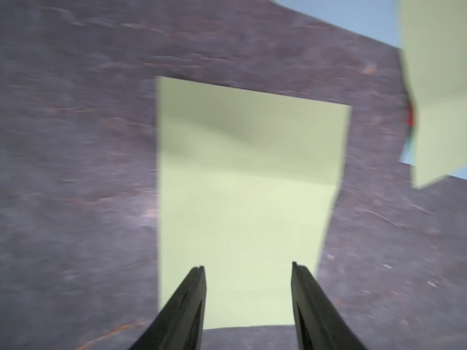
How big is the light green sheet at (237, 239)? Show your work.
Real span ~ 20.4 cm
Opposite edges: (228, 326), (254, 91)
Span in the image = sqrt((254 - 228)**2 + (326 - 91)**2) = 236 px
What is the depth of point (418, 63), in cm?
15.8
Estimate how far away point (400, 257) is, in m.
0.206
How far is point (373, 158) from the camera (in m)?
0.173
